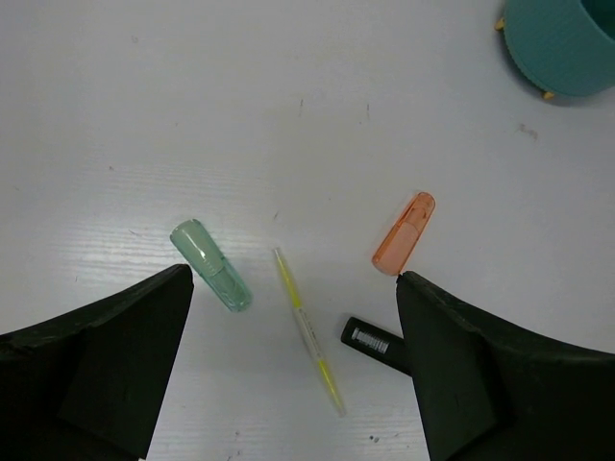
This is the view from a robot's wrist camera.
Camera-to-yellow pen range? Answer: 0.322 meters
Does the orange stub have a width larger than 0.01 meters? Answer: yes
how long the orange stub is? Answer: 0.085 meters
Quick one: depth of the orange stub? Answer: 0.335 meters
